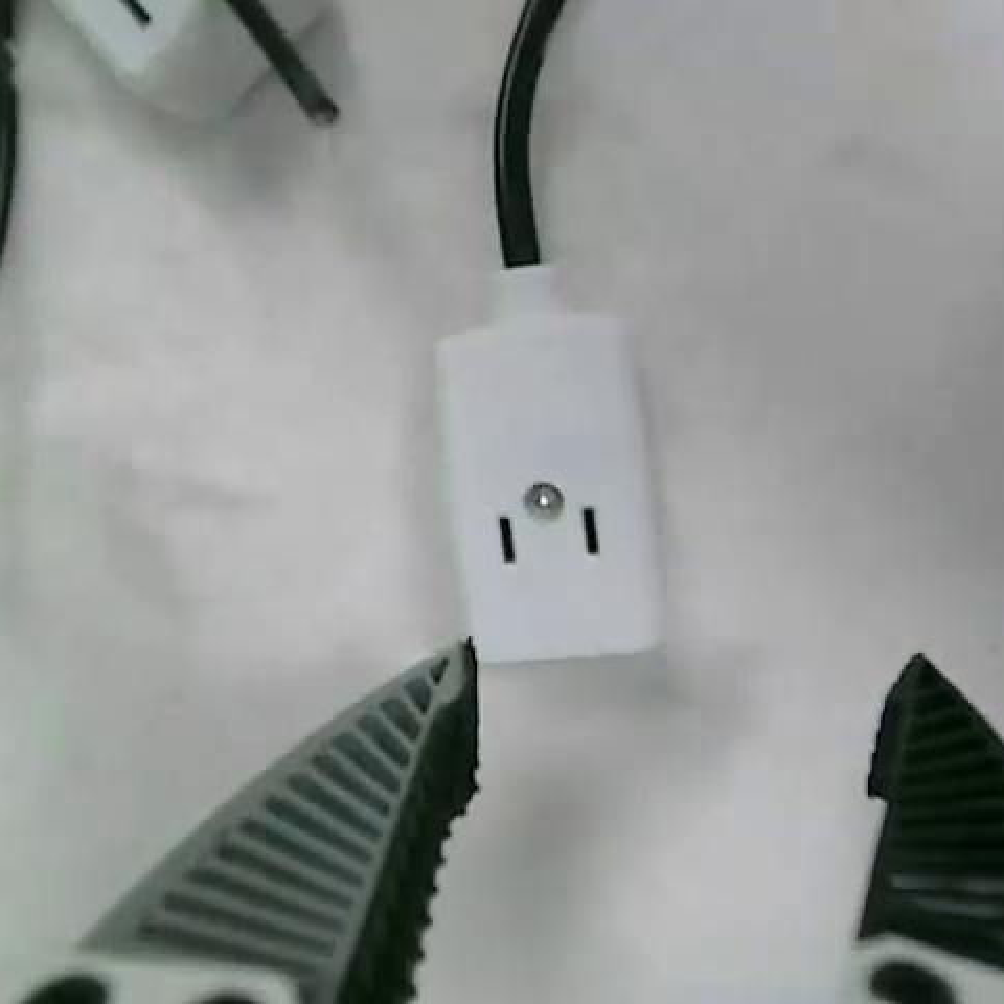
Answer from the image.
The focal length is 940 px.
Input: With y pointing up, when moving the mouse from the white socket block at (183, 53) to the white two-prong plug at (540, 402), is the vertical offset negative or positive?
Output: negative
Input: In the picture, is moving to the white socket block at (183, 53) from the centre a move away from or towards the left edge?
Output: towards
Input: If you ran np.fliplr on the photo, which side would the white socket block at (183, 53) appear on, right or left?
Output: right
Input: If the image is covered over from the top downward, is the white two-prong plug hidden before the white socket block at (183, 53)?
Output: no
